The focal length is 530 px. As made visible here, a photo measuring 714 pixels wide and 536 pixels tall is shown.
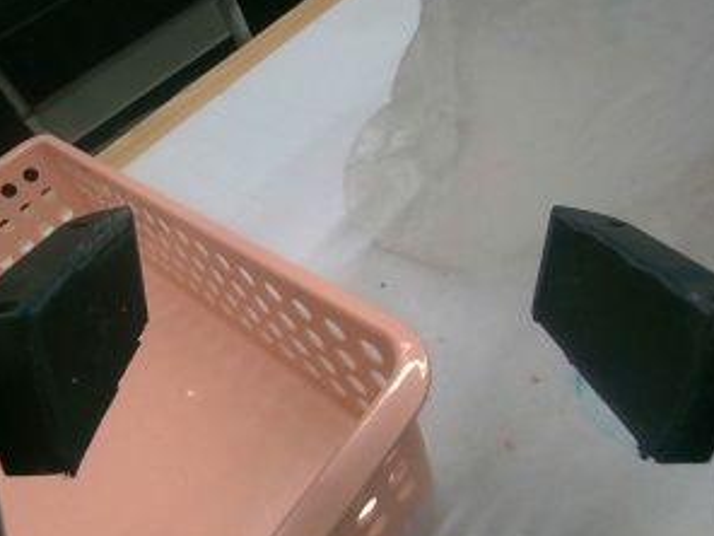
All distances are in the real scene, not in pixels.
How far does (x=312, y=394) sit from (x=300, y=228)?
0.370ft

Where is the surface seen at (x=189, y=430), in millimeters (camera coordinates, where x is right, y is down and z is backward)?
(-75, 73, -229)

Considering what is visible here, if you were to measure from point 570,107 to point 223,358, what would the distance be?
241mm

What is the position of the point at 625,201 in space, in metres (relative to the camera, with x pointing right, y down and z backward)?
(0.126, -0.031, -0.257)

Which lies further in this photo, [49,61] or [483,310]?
[49,61]

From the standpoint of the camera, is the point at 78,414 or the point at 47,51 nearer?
the point at 78,414

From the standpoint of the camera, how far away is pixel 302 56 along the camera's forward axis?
1.525 feet

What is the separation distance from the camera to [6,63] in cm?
134.8

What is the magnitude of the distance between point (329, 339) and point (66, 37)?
65.50 inches

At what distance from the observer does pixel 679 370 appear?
0.254 feet

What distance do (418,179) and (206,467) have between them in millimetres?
191

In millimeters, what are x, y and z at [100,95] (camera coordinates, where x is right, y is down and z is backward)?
(-800, -537, -1570)

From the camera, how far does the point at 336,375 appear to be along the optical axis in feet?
0.633

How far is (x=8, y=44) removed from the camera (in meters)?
1.336

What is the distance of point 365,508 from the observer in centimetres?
15.0

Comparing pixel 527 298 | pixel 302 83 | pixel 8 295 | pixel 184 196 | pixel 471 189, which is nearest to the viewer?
pixel 8 295

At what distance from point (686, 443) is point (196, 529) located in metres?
0.179

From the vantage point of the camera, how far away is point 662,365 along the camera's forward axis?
8.0cm

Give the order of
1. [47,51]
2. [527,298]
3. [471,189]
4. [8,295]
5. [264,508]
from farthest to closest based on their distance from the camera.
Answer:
[47,51] → [471,189] → [527,298] → [264,508] → [8,295]

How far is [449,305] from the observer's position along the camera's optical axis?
24.2 centimetres

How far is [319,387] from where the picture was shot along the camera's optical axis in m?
0.223

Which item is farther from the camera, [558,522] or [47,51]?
[47,51]

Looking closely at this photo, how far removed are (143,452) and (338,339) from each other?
0.125m
